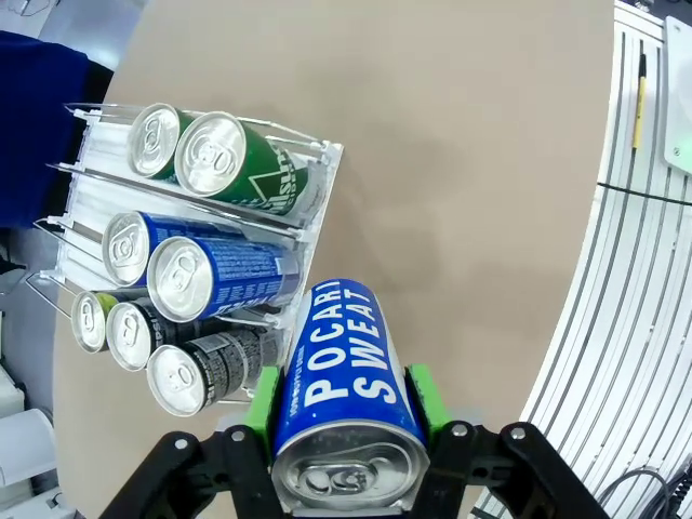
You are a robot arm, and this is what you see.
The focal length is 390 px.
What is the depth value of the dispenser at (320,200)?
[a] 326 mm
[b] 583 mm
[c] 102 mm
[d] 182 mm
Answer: [a] 326 mm
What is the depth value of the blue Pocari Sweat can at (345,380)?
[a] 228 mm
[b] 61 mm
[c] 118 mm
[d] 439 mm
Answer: [c] 118 mm
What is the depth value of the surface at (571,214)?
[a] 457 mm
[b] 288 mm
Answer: [b] 288 mm
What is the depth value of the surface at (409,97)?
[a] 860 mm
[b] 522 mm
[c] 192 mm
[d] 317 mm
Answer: [d] 317 mm
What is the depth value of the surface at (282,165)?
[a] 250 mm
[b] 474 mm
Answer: [a] 250 mm
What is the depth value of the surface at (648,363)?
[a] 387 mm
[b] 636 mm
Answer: [a] 387 mm
